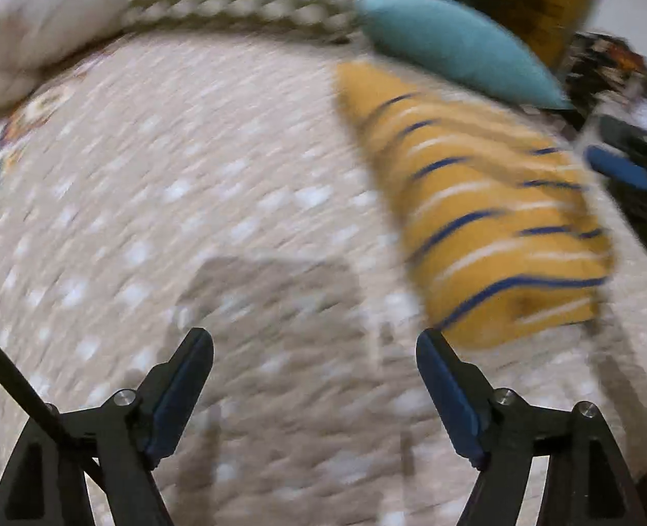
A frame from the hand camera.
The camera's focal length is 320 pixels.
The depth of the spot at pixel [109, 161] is 19.2 cm.
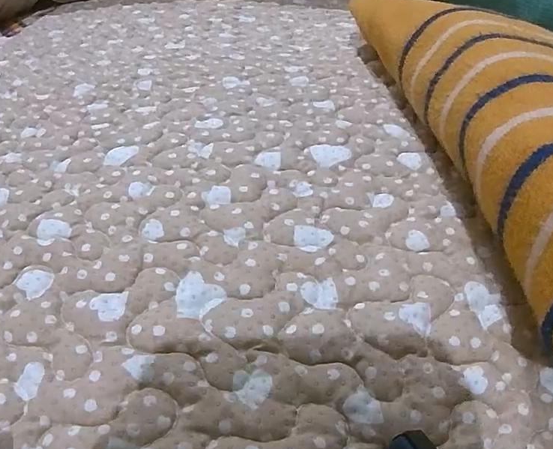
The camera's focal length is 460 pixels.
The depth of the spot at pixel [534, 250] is 12.0 cm.
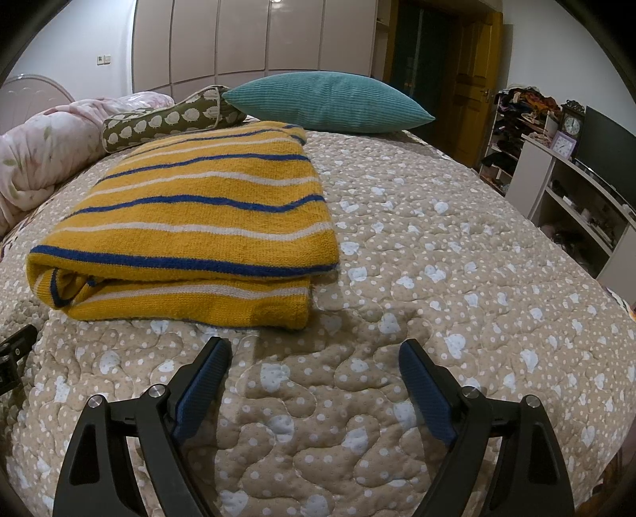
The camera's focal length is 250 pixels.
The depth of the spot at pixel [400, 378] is 10.4 cm.
